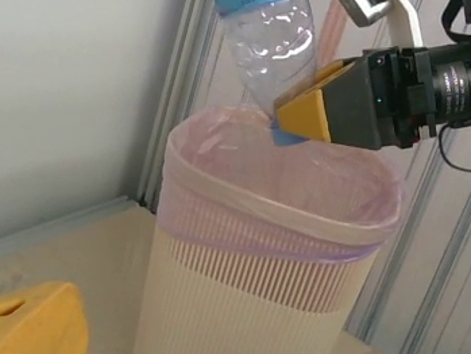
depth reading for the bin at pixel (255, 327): 19.6 in
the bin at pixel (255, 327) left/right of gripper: left
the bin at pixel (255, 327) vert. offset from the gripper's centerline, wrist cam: down 13.1 in
